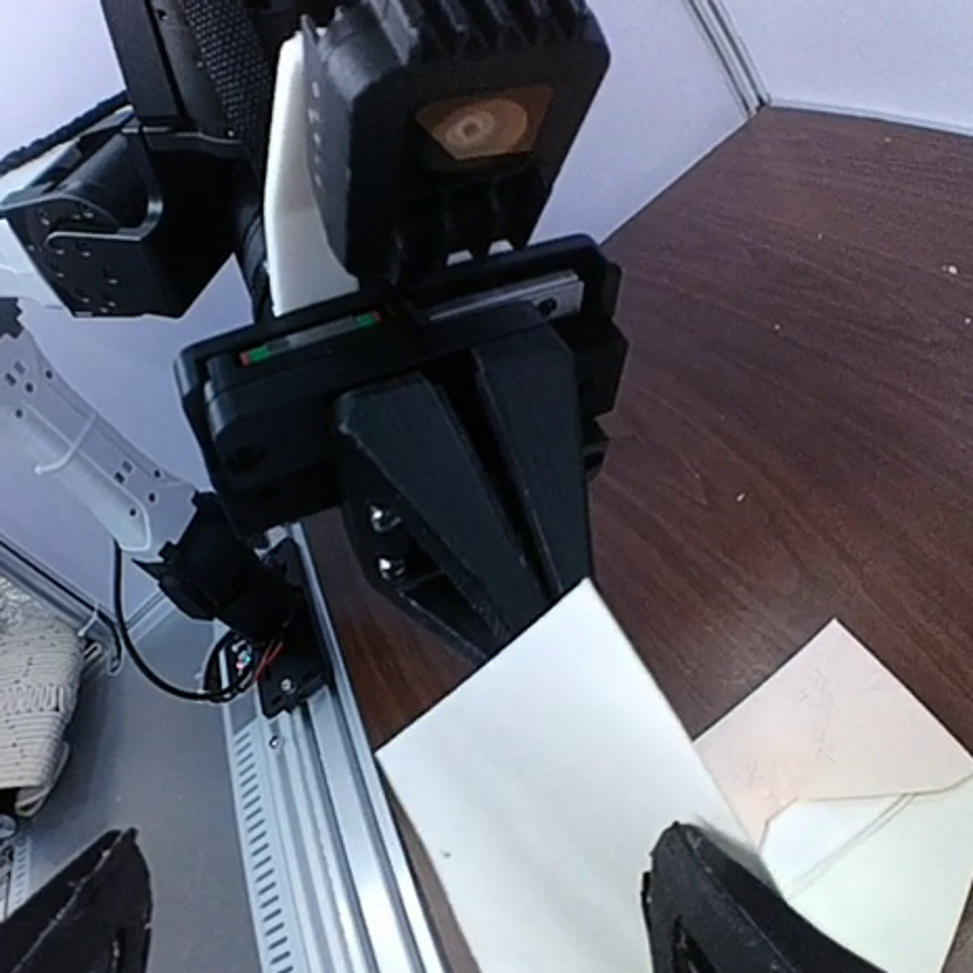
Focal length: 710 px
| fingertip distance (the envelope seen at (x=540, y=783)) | 3.1 centimetres |
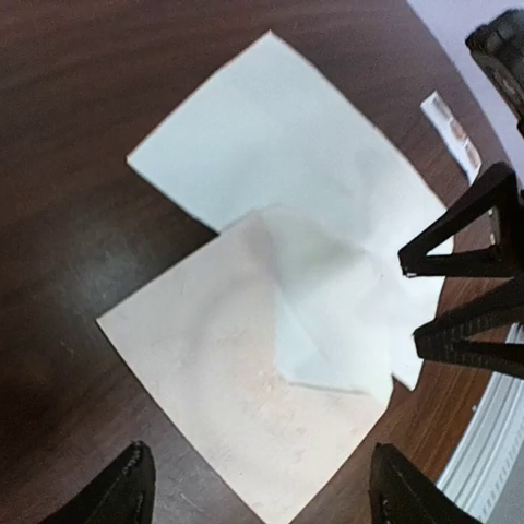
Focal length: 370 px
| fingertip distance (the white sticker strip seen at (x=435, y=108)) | 43.8 centimetres |
